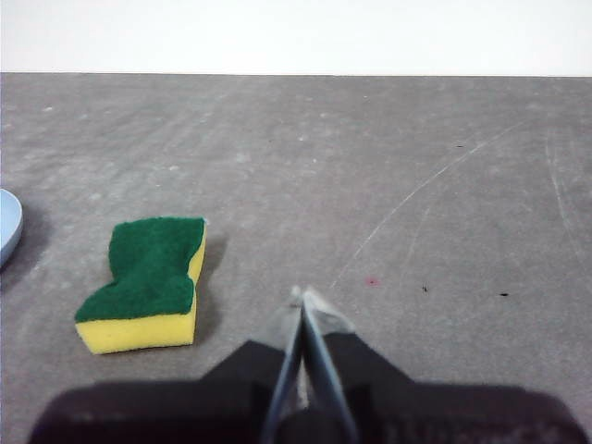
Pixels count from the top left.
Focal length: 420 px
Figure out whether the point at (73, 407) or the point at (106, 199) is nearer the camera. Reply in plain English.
The point at (73, 407) is closer to the camera.
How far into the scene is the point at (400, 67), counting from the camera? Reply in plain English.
It's 72.2 cm away.
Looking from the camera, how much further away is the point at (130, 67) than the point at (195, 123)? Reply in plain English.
22.4 cm.
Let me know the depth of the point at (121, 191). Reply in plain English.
42.5 cm, roughly.
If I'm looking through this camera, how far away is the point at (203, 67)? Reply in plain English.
Somewhere near 77.6 cm.
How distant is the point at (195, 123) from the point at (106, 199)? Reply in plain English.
approx 20.2 cm
